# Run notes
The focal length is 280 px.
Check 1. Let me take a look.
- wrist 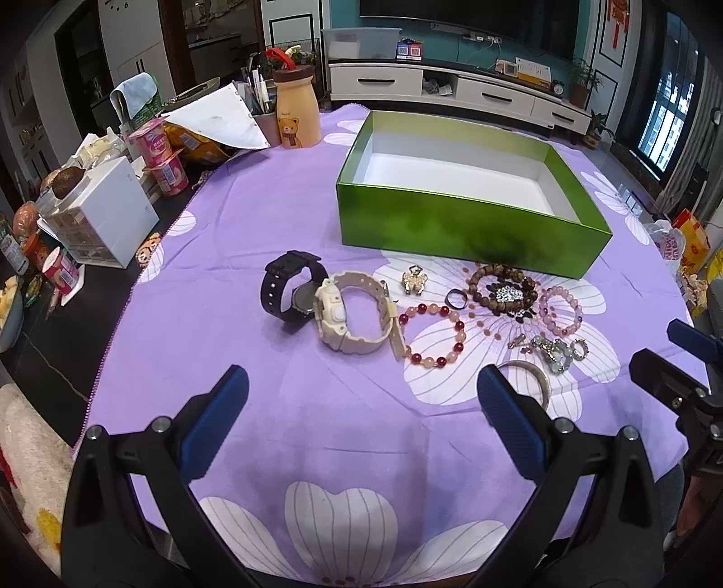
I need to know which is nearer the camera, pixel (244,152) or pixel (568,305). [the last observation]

pixel (568,305)

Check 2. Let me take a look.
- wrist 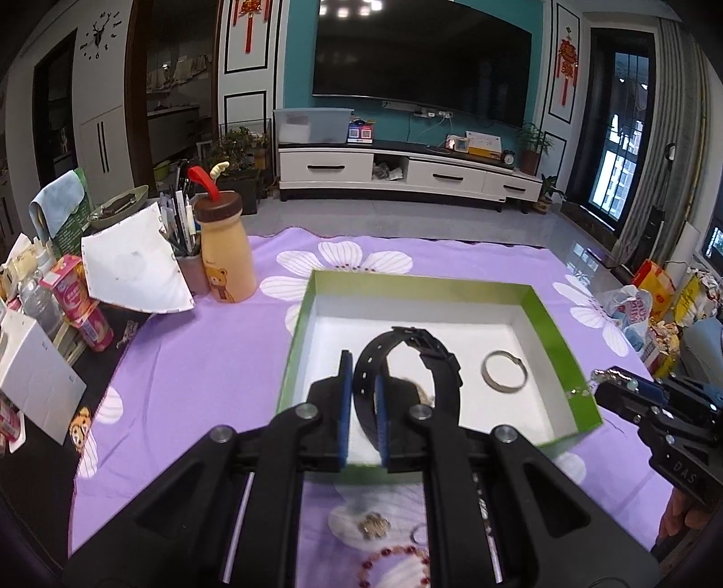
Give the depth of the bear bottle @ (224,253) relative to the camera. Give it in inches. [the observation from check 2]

12.2

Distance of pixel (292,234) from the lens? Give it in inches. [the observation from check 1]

11.2

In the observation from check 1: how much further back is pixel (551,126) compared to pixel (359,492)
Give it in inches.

52.4

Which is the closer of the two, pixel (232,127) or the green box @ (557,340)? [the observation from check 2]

green box @ (557,340)

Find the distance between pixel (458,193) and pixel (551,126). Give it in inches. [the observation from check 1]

81.8

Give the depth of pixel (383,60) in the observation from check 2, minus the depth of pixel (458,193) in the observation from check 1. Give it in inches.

43.2

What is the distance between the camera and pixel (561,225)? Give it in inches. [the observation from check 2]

79.8

